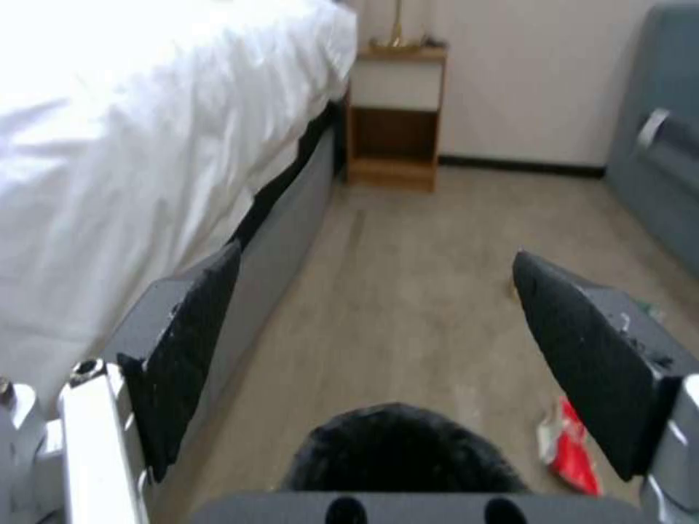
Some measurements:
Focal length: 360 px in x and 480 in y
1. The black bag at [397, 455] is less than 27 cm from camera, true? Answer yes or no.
No.
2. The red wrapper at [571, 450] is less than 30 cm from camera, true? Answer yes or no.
No.
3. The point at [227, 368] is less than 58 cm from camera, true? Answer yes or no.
No.
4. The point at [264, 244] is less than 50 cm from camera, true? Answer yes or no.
No.
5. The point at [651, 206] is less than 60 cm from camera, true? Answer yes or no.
No.
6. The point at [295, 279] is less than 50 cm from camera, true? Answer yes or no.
No.
